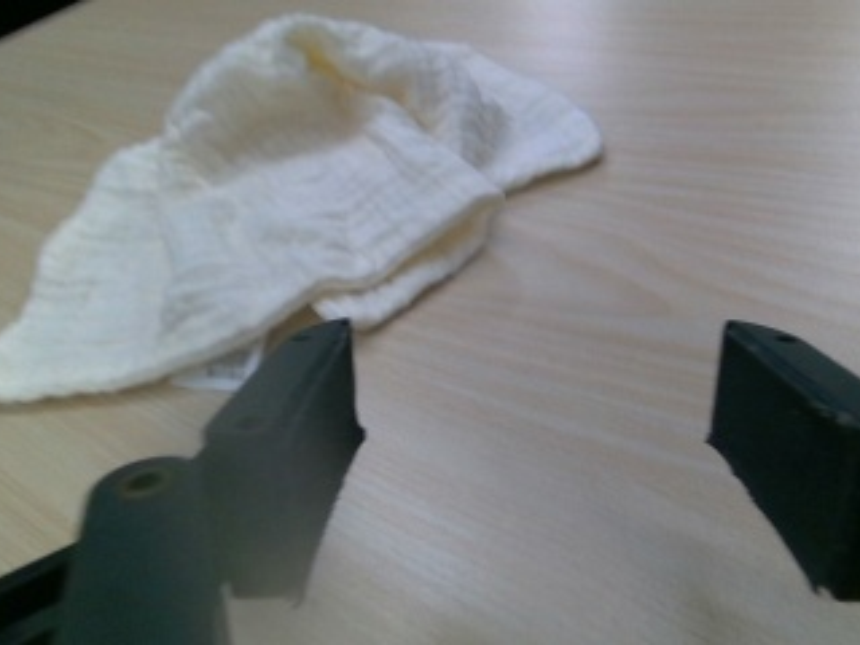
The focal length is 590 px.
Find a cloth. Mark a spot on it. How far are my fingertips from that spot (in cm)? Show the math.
Where the fingertips would meet: pixel (528, 367), depth ~ 11.2 cm
Cloth: pixel (288, 202), depth ~ 21.9 cm
Ahead = object depth - fingertip depth = 21.9 - 11.2 = 10.7 cm
Right of the fingertips ~ -8.2 cm
Down from the fingertips ~ -5.4 cm
Total distance = sqrt(ahead**2 + right**2 + down**2) = sqrt(10.7**2 + (-8.2)**2 + (-5.4)**2) = 14.5 cm
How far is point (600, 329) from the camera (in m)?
0.173
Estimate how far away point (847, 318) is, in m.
0.162
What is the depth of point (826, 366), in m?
0.080
